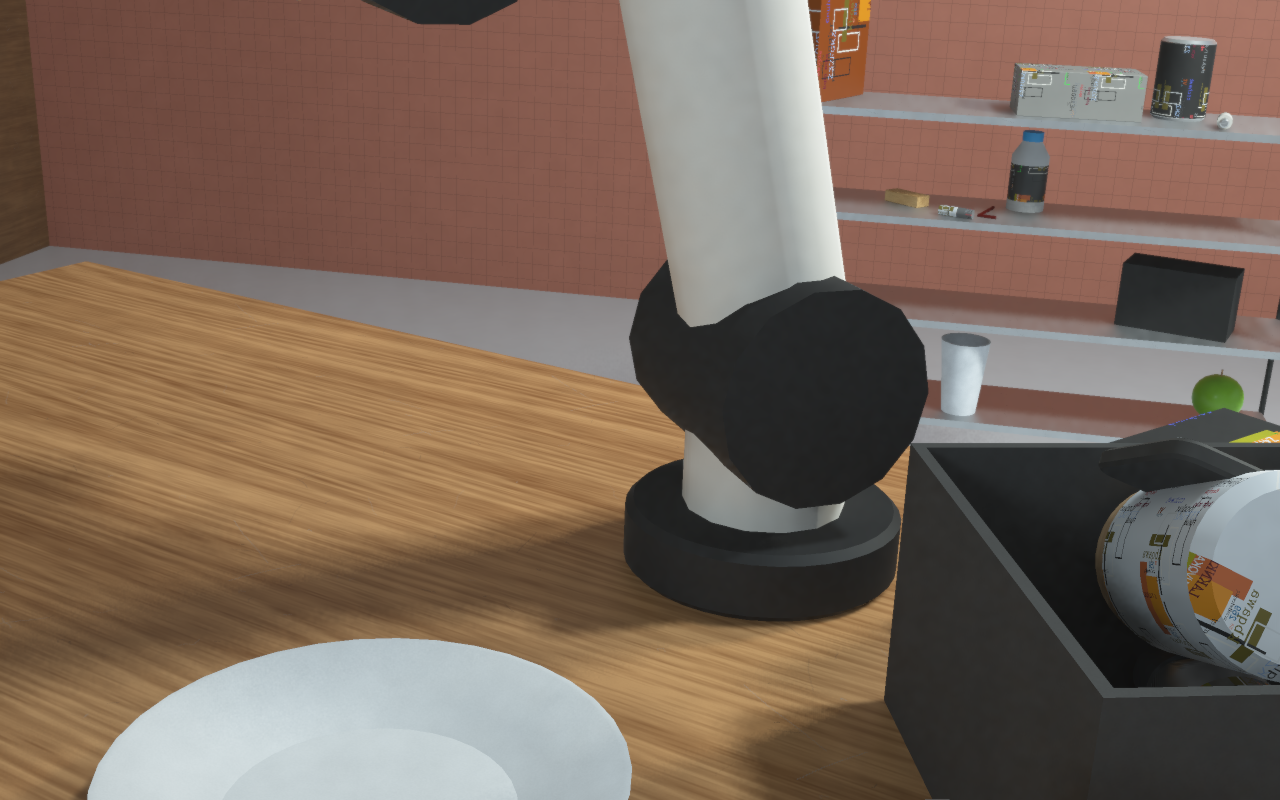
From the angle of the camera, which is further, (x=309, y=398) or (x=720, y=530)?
(x=309, y=398)

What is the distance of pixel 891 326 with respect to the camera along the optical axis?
68.3 centimetres

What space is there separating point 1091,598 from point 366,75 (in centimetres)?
348.2

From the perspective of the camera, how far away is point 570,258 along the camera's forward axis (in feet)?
12.80

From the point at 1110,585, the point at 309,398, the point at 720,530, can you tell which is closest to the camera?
the point at 1110,585

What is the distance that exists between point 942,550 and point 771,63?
0.23 meters

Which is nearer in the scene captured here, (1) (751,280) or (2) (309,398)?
(1) (751,280)

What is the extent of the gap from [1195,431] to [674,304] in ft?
0.93

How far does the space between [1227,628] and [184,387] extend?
717mm

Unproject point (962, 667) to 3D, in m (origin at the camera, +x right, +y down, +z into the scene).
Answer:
(0.118, 0.098, 0.537)

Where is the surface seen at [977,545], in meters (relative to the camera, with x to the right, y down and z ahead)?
(0.119, 0.052, 0.521)

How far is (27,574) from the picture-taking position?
0.72m

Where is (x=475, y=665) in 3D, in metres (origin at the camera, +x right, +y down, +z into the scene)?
(-0.069, 0.112, 0.619)

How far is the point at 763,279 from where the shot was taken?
2.207 ft

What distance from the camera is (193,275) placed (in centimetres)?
396.5

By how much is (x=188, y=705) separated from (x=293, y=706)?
42 millimetres

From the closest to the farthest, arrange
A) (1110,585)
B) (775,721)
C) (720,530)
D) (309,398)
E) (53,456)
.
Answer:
(1110,585) → (775,721) → (720,530) → (53,456) → (309,398)

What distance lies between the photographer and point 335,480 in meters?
0.85

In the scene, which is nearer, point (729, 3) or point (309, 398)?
point (729, 3)

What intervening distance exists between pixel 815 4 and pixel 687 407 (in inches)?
57.30

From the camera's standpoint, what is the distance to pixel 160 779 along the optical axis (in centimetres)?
54.3

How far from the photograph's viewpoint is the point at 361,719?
601 mm

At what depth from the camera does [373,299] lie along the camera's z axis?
3.81m
